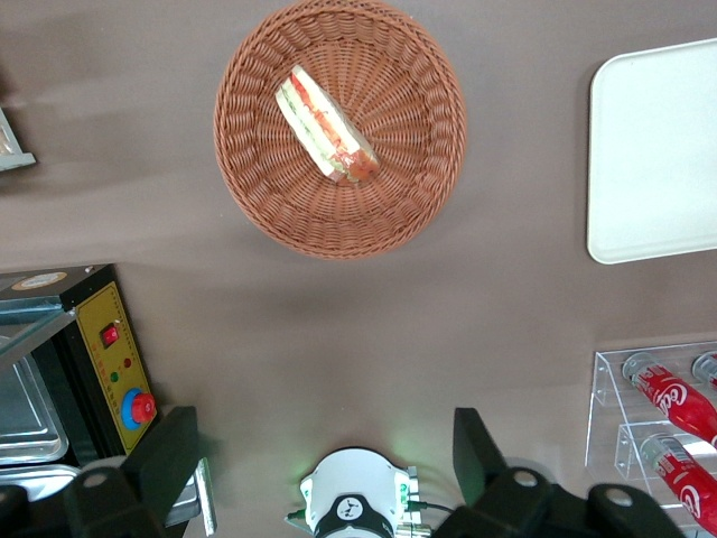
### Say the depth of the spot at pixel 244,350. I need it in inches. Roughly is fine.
Approximately 26 in

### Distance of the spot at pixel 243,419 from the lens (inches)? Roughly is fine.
Approximately 28 in

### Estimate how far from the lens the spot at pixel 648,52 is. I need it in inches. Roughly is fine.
Approximately 20 in

